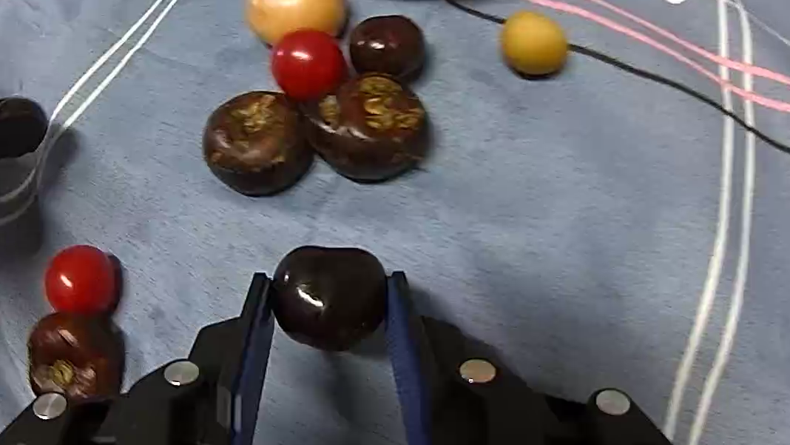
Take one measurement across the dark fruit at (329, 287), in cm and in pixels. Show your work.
Real span ≈ 2.7 cm
Opposite edges: (329, 248), (329, 349)
Apparent span = 349 - 248 = 101 px
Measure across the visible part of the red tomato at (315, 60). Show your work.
Real span ≈ 2.9 cm
Opposite edges: (272, 75), (342, 52)
Apparent span = √((342 - 272)² + (75 - 52)²) = 74 px
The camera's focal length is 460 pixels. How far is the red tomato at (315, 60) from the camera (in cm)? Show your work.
Distance from the camera = focal length × real span / apparent span = 460 × 2.9 / 74 = 18.0 cm
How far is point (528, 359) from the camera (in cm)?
12.5
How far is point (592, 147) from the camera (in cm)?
15.1
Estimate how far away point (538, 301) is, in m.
0.132
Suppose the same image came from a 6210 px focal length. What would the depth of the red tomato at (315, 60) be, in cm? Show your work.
Distance from the camera = focal length × real span / apparent span = 6210 × 2.9 / 74 = 243.4 cm
